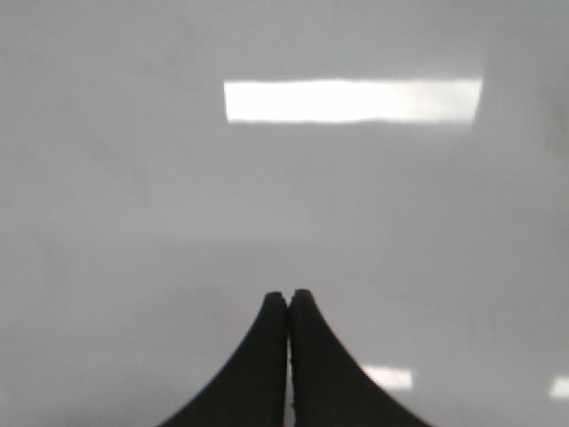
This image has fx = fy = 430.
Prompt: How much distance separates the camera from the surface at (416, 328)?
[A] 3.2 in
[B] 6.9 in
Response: B

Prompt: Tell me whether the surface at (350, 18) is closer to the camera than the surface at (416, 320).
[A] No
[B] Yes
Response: A

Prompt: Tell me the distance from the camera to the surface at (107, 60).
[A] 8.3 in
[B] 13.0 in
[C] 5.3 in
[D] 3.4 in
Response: A

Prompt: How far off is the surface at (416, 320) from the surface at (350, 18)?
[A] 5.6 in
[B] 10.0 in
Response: A

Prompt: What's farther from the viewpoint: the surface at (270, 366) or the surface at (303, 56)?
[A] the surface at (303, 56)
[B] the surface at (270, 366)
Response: A

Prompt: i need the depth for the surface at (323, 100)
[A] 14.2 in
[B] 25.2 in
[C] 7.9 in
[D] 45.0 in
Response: C

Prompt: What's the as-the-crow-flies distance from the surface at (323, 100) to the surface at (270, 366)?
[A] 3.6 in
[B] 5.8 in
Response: B

